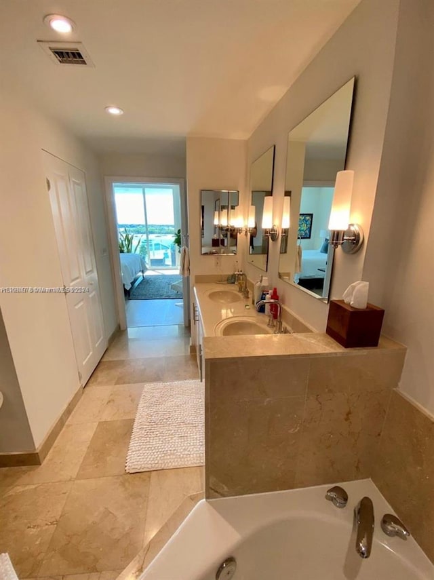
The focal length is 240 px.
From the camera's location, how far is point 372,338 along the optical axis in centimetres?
94

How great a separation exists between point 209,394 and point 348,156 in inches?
44.7

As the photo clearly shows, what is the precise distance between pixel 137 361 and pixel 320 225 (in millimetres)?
2491

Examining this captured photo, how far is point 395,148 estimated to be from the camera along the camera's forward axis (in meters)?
0.85

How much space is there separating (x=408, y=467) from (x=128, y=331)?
11.4ft

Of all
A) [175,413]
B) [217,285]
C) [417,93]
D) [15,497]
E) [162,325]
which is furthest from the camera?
[162,325]

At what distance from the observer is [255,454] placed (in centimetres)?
101

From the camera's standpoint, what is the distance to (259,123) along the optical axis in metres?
2.04

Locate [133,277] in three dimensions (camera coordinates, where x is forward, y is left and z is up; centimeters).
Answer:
(558, 196, 30)

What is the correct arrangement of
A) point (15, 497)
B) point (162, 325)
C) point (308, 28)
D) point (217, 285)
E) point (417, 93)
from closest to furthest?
point (417, 93) → point (308, 28) → point (15, 497) → point (217, 285) → point (162, 325)

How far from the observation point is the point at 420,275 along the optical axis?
862mm

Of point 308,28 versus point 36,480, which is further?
point 36,480

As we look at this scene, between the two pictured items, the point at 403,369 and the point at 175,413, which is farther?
the point at 175,413

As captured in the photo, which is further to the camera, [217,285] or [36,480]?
[217,285]

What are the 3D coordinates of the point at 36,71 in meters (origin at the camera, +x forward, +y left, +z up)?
(1.37, 1.03, 1.25)

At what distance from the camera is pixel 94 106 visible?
1.80 meters

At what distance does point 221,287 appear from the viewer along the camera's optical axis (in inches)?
101

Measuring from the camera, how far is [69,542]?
4.06 feet

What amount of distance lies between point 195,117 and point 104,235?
1.93m

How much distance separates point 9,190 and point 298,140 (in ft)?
5.78

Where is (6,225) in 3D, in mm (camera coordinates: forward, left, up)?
(1396, 1233, 377)

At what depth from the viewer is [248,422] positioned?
96 centimetres

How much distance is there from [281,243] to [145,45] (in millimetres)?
1296
